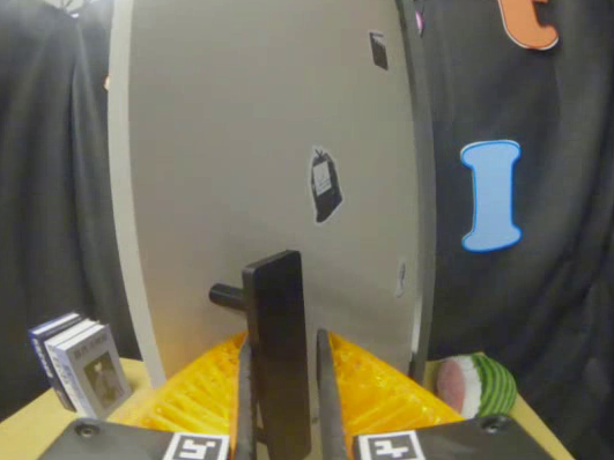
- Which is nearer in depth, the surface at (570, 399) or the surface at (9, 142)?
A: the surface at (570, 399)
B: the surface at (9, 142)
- B
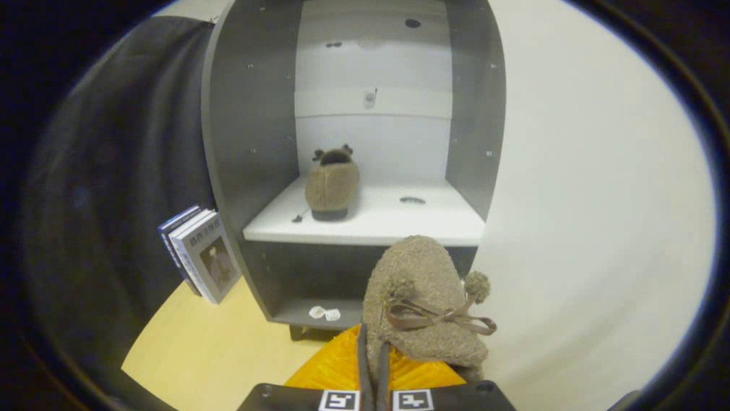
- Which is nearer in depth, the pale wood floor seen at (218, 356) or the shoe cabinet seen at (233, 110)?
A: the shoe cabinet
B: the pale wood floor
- A
